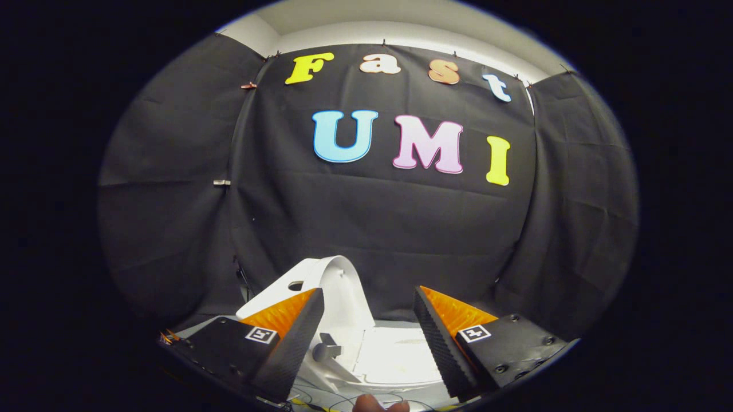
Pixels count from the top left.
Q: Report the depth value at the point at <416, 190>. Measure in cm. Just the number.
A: 85.0
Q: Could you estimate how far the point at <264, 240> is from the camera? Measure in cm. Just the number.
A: 94.3
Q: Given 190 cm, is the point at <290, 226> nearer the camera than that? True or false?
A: True
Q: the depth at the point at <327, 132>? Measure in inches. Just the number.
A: 32.4
